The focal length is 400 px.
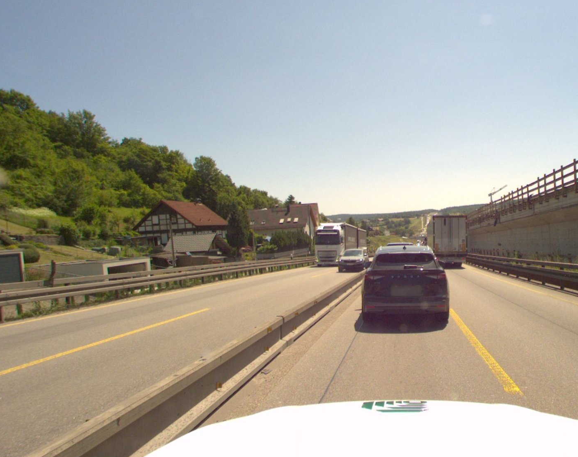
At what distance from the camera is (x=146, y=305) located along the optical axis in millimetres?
13303

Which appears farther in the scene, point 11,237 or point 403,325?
point 11,237

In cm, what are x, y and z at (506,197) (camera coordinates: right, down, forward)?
(1815, -268, 3032)

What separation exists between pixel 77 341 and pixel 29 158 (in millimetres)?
73688

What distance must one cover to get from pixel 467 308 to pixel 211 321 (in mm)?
6000

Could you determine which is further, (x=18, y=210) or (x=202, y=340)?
(x=18, y=210)

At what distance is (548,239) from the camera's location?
77.7 ft

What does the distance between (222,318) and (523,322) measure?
22.1ft

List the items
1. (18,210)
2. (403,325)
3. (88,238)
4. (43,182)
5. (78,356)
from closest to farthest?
(78,356) → (403,325) → (88,238) → (18,210) → (43,182)

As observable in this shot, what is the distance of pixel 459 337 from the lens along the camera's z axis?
20.7 feet

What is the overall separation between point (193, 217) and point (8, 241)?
26439 millimetres

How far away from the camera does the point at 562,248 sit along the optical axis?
70.7 ft

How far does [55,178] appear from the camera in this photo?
2920 inches

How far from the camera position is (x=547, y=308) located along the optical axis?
8315mm

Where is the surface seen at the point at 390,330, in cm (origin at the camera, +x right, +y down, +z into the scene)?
(191, 188, 714)

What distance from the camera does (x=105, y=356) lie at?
22.5 ft

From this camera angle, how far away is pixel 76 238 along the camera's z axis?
53760 mm

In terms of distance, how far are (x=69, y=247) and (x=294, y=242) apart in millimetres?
28297

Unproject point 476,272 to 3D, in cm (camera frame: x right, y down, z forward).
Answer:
(1153, 264, 2261)

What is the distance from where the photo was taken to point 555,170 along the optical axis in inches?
773

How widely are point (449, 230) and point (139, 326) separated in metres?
24.1

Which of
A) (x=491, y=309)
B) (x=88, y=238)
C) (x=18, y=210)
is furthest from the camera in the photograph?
(x=18, y=210)
